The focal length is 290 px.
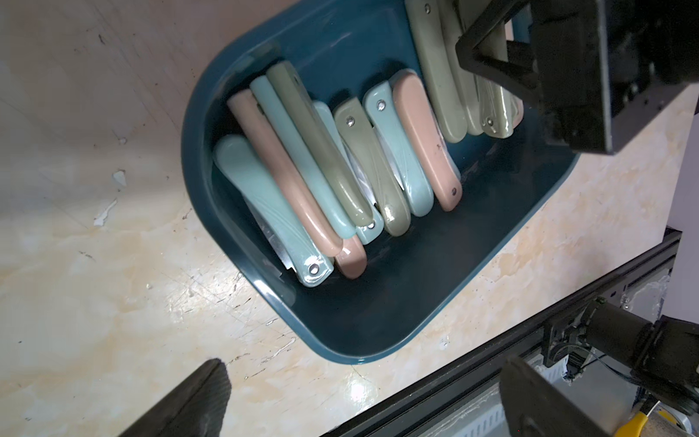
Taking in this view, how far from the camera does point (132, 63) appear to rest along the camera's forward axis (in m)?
0.138

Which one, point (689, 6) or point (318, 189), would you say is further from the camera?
point (318, 189)

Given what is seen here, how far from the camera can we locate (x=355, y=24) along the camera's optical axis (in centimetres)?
17.4

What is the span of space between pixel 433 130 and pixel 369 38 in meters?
0.067

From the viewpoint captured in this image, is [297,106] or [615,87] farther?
[297,106]

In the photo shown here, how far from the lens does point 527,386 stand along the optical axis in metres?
0.078

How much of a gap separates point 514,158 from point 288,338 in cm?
21.7

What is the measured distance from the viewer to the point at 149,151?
149 mm

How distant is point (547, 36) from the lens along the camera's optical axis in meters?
0.096

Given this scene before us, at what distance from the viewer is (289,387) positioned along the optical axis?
0.726ft

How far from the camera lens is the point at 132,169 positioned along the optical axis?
14.7 centimetres

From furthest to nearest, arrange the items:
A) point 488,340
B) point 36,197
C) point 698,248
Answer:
1. point 698,248
2. point 488,340
3. point 36,197

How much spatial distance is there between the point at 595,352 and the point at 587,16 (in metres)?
0.499

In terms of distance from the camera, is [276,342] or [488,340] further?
[488,340]

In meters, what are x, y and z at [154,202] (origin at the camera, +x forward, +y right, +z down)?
(0.155, -0.101, -0.008)

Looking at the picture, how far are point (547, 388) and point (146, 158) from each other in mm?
184

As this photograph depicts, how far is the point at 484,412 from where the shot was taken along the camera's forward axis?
1.143 feet

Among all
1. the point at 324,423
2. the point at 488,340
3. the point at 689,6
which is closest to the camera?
the point at 689,6

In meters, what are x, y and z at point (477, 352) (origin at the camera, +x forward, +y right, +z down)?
(0.322, 0.144, 0.140)

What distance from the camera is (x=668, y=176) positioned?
45.4cm

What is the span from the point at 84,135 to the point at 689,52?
23.0cm

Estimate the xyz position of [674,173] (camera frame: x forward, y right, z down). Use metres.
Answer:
(0.464, 0.543, -0.070)

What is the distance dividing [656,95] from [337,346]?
0.526 feet
